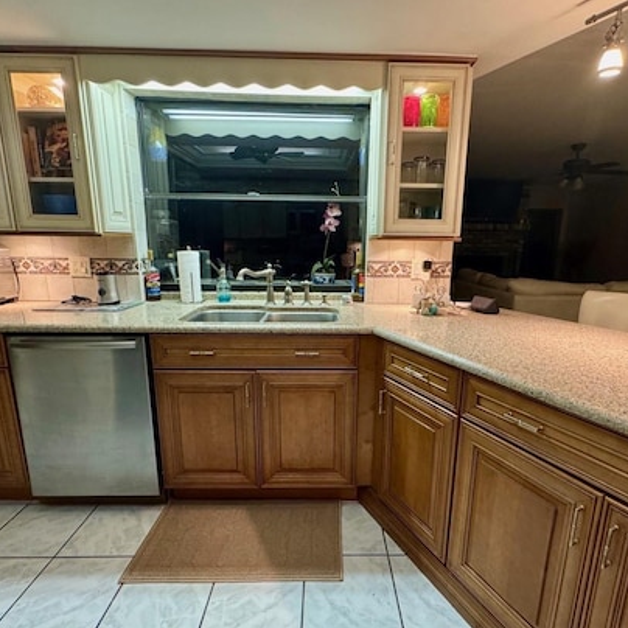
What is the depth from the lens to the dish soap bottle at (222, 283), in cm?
243.6
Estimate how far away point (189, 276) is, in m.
2.35
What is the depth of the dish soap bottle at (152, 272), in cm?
239.6
